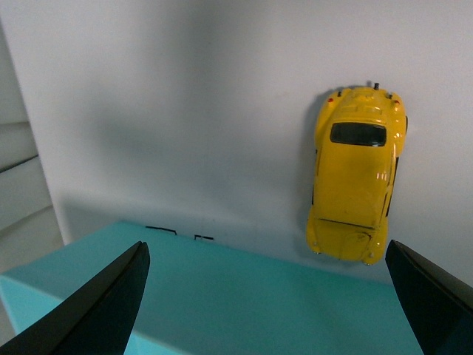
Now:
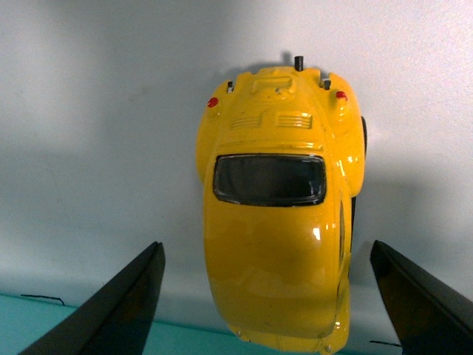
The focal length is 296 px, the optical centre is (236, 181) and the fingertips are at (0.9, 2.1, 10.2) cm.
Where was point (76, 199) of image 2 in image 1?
[218, 156]
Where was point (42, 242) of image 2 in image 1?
[181, 185]
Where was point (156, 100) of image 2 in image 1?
[291, 99]
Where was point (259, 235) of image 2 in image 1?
[351, 158]
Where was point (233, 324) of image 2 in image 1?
[318, 223]
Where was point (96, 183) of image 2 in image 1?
[235, 146]
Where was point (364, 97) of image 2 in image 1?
[408, 107]
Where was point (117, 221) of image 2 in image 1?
[240, 173]
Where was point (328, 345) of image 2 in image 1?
[371, 252]
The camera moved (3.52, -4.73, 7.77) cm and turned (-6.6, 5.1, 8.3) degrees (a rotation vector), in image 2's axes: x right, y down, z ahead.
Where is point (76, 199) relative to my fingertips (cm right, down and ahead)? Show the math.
Match in image 1: (218, 156)
Lens distortion: small
Without the rotation = (218, 156) rotated by (6.6, -5.1, -8.3) degrees = (185, 126)
Parallax in x = 185 - 76 = 109 px
Pixels from centre = 185 - 236 = -51 px
Depth = (focal length * move right - pixels from centre * move ahead) / parallax = (296 * 3.52 - (-51) * 7.77) / 109 = (1041.92 - (-396.27)) / 109 = 1438.19 / 109 = 13.2 cm
Right of the camera = (x - centre x) * depth / focal length = (76 - 236) * 13.2 / 296 = -7.1 cm
Down from the camera = (y - centre y) * depth / focal length = (199 - 181) * 13.2 / 296 = 0.8 cm
From the fingertips = (right, down, depth) - fingertips = (-7.1, 0.8, 13.2) - (0.9, 2.1, 10.2) = (-8.0, -1.3, 3.0) cm
Between the fingers? no
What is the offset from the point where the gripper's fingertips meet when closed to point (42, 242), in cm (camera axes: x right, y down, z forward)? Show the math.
Match in image 1: (181, 185)
Lens distortion: small
Without the rotation = (181, 185) rotated by (6.6, -5.1, -8.3) degrees = (152, 161)
Parallax in x = 152 - 42 = 110 px
Pixels from centre = 152 - 236 = -84 px
Depth = (focal length * move right - pixels from centre * move ahead) / parallax = (296 * 3.52 - (-84) * 7.77) / 110 = (1041.92 - (-652.68)) / 110 = 1694.6 / 110 = 15.4 cm
Right of the camera = (x - centre x) * depth / focal length = (42 - 236) * 15.4 / 296 = -10.1 cm
Down from the camera = (y - centre y) * depth / focal length = (242 - 181) * 15.4 / 296 = 3.2 cm
From the fingertips = (right, down, depth) - fingertips = (-10.1, 3.2, 15.4) - (0.9, 2.1, 10.2) = (-11.0, 1.1, 5.2) cm
Between the fingers? no
